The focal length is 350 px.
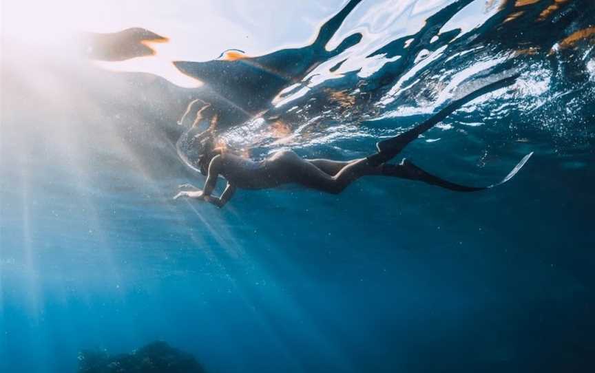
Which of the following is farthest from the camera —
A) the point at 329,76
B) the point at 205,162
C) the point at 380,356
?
the point at 380,356

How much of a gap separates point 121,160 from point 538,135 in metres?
17.4

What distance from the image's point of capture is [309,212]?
78.1ft

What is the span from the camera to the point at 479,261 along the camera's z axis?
40156 millimetres

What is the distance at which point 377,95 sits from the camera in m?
10.3

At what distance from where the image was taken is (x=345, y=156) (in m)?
14.8

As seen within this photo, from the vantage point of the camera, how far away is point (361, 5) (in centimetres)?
643

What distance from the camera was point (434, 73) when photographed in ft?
30.0

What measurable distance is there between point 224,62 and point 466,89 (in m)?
6.70

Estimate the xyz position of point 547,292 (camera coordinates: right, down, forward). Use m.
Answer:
(43.71, 18.63, 60.72)

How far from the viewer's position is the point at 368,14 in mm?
6695

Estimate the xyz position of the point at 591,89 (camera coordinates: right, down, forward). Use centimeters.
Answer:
(835, -277, 986)

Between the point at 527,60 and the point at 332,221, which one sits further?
the point at 332,221

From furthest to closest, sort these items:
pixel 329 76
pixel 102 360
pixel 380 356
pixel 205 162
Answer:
pixel 380 356
pixel 102 360
pixel 329 76
pixel 205 162

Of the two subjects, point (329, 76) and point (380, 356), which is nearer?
point (329, 76)

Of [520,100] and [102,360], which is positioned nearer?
[520,100]

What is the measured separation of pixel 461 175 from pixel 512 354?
77.5ft

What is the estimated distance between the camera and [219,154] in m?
6.71

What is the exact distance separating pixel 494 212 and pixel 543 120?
43.6 ft

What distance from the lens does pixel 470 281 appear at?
5556cm

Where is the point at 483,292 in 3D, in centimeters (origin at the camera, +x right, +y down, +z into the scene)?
(3609, 2069, 6744)

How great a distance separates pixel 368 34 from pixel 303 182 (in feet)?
12.5

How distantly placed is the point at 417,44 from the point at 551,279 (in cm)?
5708
